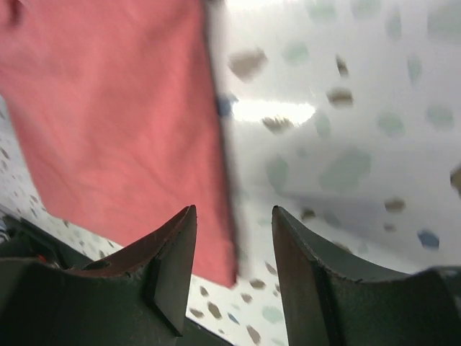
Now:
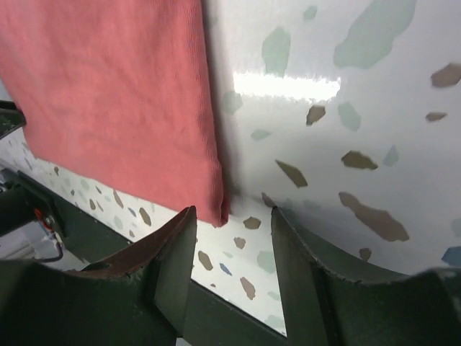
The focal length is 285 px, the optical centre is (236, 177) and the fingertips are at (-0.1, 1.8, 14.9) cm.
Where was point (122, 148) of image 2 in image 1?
[144, 222]
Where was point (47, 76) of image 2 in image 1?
[80, 162]
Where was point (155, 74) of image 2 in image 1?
[179, 174]
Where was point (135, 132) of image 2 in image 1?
[158, 213]
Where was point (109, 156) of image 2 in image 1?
[129, 226]
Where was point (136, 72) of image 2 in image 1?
[162, 170]
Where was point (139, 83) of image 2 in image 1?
[165, 180]
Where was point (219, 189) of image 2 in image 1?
[230, 259]
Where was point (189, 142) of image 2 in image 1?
[206, 224]
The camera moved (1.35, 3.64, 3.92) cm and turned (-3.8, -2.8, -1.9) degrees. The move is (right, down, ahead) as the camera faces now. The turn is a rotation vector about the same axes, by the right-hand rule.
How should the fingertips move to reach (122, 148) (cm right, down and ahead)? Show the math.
Same point in image 1: (144, 222)
Lens distortion: small
With the camera's turn undone = (144, 222) rotated by (3.8, 2.8, 1.9) degrees = (159, 200)
Disparity in y = 200 - 148 = 52 px
Pixels from centre = 200 - 177 = 23 px
Depth = (focal length * move down - pixels from centre * move ahead) / disparity = (285 * 3.64 - 23 * 3.92) / 52 = (1037.4 - 90.16) / 52 = 947.24 / 52 = 18.2 cm
Right of the camera = (x - centre x) * depth / focal length = (122 - 236) * 18.2 / 285 = -7.3 cm
Down from the camera = (y - centre y) * depth / focal length = (148 - 177) * 18.2 / 285 = -1.9 cm
From the fingertips = (right, down, depth) - fingertips = (-7.3, -1.9, 18.2) - (-0.1, 1.8, 14.9) = (-7.2, -3.7, 3.3) cm
Would closing now pinch that exact spot? no
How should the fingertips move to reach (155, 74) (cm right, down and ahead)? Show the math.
Same point in image 1: (179, 174)
Lens distortion: small
With the camera's turn undone = (179, 174) rotated by (3.8, 2.8, 1.9) degrees = (194, 154)
Disparity in y = 154 - 74 = 80 px
Pixels from centre = 154 - 177 = -23 px
Depth = (focal length * move down - pixels from centre * move ahead) / disparity = (285 * 3.64 - (-23) * 3.92) / 80 = (1037.4 - (-90.16)) / 80 = 1127.56 / 80 = 14.1 cm
Right of the camera = (x - centre x) * depth / focal length = (155 - 236) * 14.1 / 285 = -4.0 cm
Down from the camera = (y - centre y) * depth / focal length = (74 - 177) * 14.1 / 285 = -5.1 cm
From the fingertips = (right, down, depth) - fingertips = (-4.0, -5.1, 14.1) - (-0.1, 1.8, 14.9) = (-3.9, -6.9, -0.8) cm
Would closing now pinch that exact spot? no
